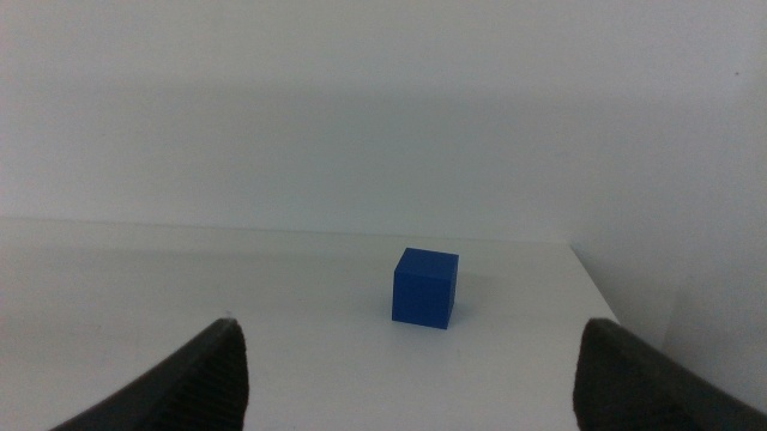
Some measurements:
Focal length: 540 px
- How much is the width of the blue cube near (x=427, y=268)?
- 0.050 m
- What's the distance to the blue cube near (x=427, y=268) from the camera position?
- 0.469 m
